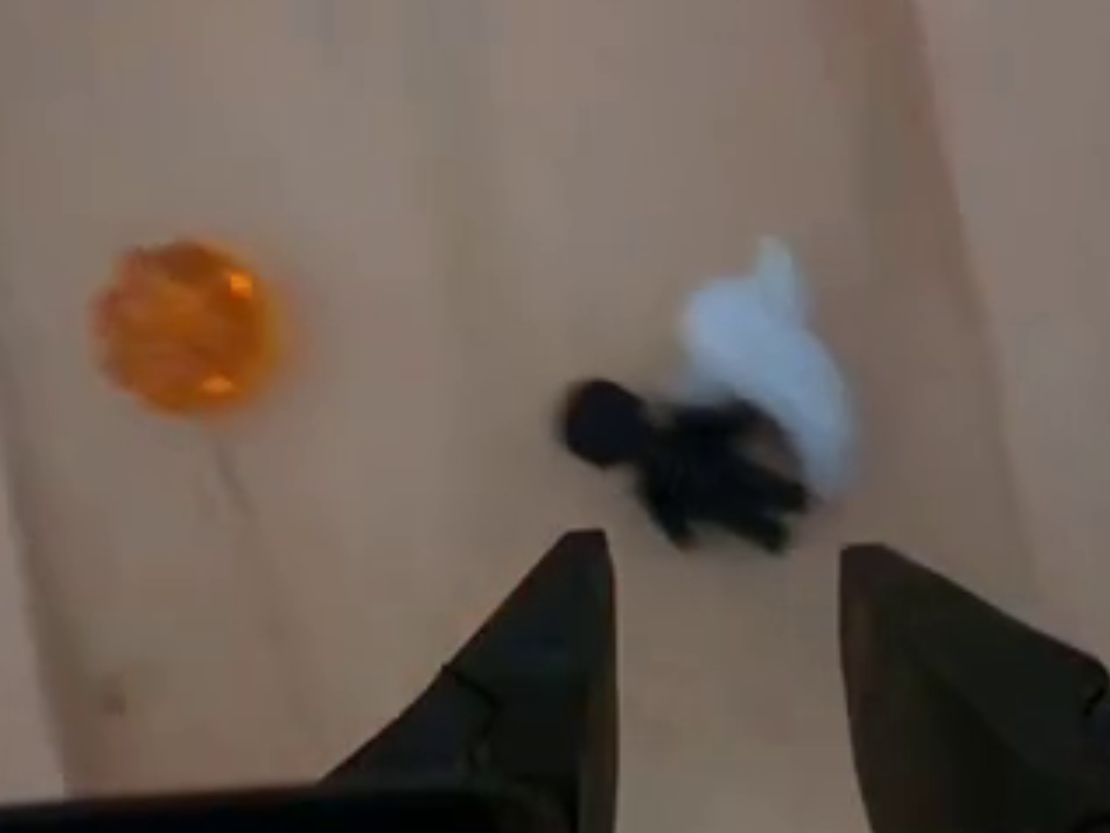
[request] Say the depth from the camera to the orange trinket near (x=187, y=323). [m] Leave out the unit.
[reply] 0.153
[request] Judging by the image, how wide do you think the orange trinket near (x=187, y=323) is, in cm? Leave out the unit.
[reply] 2.4
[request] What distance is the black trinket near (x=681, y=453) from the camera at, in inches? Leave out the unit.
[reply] 5.9
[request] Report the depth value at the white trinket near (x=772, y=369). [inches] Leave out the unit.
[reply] 6.1
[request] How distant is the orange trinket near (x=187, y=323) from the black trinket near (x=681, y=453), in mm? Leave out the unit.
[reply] 69
